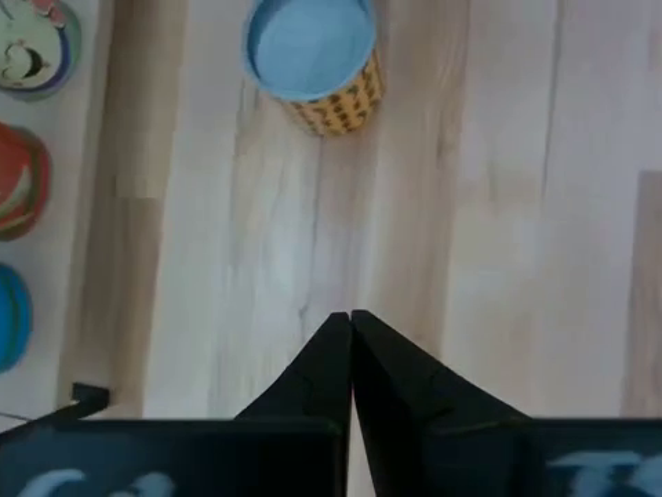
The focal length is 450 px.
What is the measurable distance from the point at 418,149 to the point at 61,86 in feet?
0.671

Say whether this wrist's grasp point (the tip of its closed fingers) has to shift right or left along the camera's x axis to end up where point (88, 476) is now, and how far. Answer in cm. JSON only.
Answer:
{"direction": "left", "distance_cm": 2.3}

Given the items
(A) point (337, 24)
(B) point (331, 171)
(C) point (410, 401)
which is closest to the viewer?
(C) point (410, 401)

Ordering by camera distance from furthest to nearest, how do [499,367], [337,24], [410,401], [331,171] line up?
[331,171] → [499,367] → [337,24] → [410,401]

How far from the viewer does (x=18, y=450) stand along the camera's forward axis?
1.32 inches

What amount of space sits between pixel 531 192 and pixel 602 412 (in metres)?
0.115

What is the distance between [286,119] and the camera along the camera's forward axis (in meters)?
0.268

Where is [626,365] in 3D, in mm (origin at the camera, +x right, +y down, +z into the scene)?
(145, 58, 226)

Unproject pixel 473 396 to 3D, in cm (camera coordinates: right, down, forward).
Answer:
(2.0, 2.1, 6.5)

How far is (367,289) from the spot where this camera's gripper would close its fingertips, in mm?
143

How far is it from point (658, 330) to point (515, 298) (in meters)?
0.067

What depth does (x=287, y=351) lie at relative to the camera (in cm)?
25.8

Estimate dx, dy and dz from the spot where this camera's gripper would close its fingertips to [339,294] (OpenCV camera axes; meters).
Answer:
(0.001, 0.006, 0.145)

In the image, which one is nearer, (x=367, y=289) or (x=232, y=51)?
(x=367, y=289)

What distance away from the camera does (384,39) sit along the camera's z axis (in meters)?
0.260

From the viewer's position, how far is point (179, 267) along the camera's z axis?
0.896 ft

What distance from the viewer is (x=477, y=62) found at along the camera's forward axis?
250mm

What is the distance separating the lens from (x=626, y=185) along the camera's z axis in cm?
23.2

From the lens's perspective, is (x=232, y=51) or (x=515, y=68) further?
(x=232, y=51)

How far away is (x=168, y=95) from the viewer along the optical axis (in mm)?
283

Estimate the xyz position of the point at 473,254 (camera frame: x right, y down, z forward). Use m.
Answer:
(0.076, 0.003, 0.243)

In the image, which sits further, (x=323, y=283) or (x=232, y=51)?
(x=232, y=51)

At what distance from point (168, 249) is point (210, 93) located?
10.1 centimetres

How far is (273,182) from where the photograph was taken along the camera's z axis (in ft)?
0.873

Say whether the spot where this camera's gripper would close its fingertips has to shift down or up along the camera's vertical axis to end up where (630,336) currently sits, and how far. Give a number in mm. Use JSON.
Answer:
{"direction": "down", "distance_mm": 23}

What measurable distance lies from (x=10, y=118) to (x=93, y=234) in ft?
0.269

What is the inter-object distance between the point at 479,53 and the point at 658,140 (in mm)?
100
